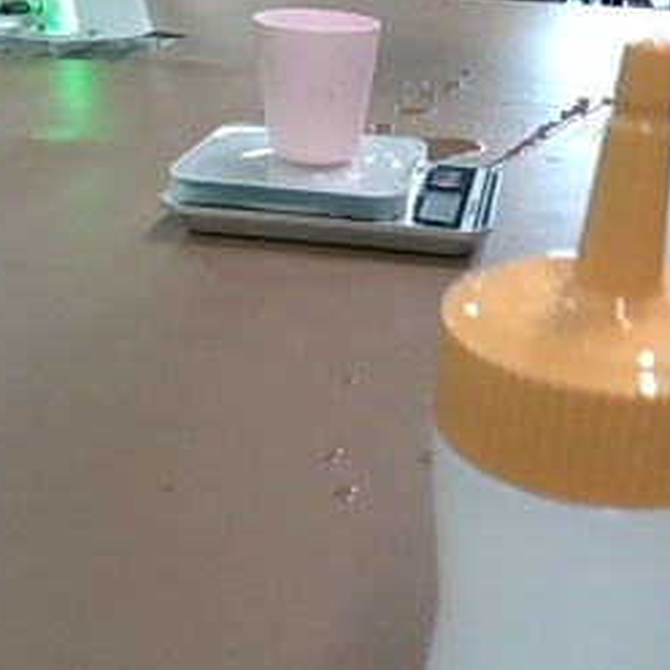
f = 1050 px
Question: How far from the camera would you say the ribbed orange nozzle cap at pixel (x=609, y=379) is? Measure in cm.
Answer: approximately 14.1 cm

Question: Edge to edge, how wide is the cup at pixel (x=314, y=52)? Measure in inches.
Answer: approximately 2.6 in

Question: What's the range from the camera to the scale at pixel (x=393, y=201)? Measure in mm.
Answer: approximately 620 mm

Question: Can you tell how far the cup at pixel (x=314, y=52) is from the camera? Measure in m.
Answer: approximately 0.606 m

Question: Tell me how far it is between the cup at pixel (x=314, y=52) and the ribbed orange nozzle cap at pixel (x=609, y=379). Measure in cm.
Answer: approximately 51.7 cm

